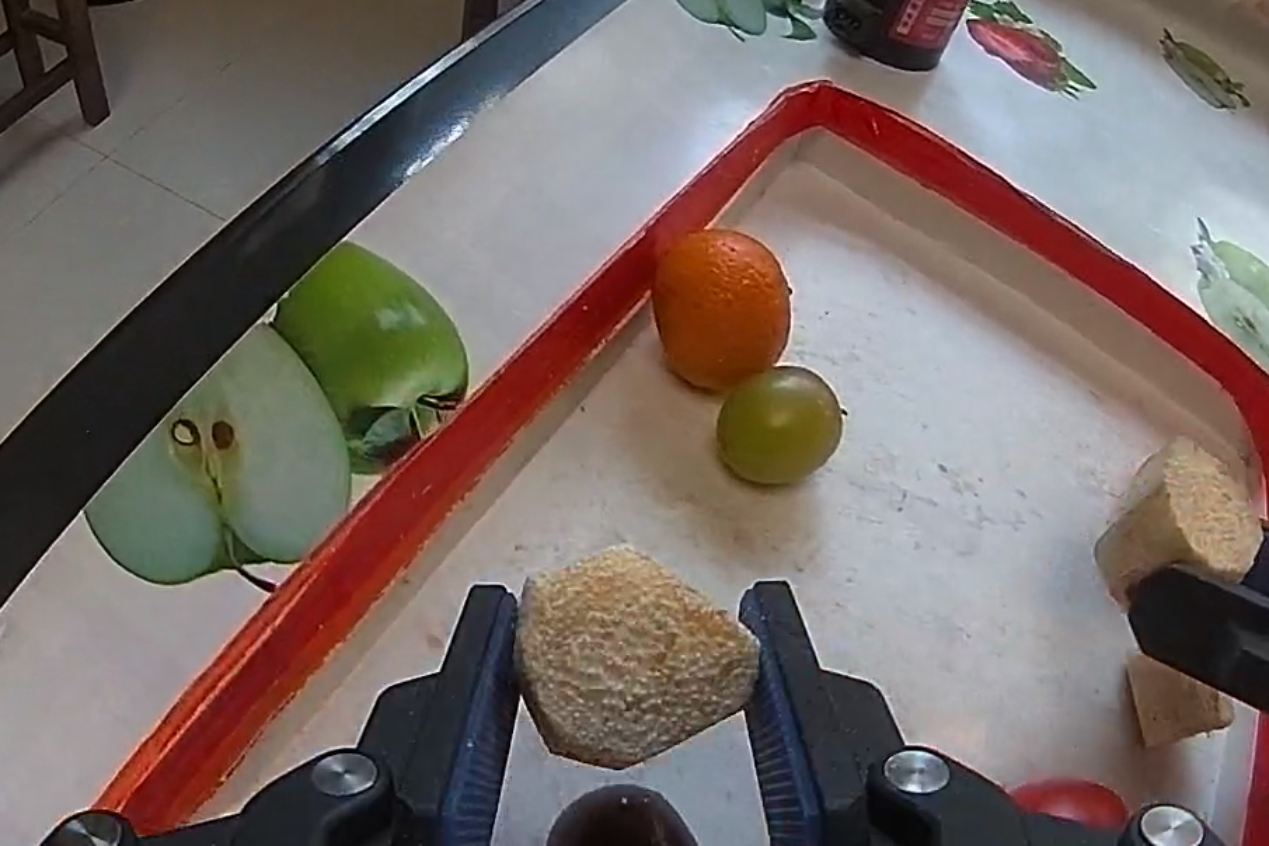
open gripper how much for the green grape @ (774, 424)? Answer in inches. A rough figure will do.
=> ~1 in
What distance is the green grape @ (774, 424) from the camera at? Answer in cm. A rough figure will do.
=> ~18 cm
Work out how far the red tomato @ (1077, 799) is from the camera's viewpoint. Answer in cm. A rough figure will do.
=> ~13 cm
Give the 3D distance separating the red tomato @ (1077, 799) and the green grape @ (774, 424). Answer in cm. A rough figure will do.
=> ~10 cm
